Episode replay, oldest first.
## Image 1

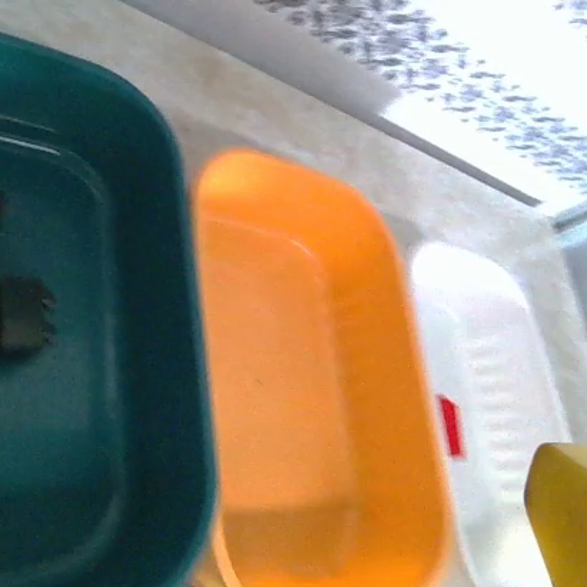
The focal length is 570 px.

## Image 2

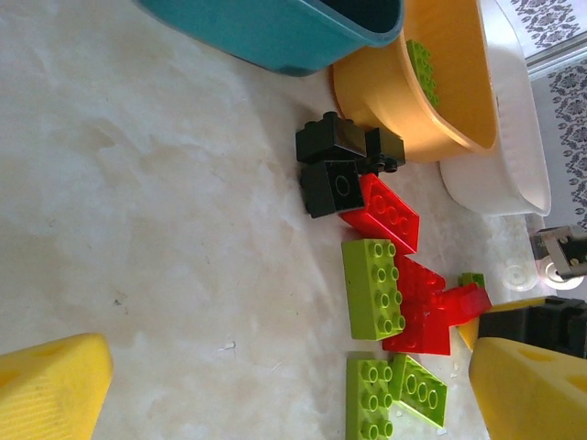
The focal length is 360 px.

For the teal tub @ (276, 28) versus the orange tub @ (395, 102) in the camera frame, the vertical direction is up.
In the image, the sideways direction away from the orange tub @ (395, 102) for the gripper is left.
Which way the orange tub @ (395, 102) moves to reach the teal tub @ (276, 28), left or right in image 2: left.
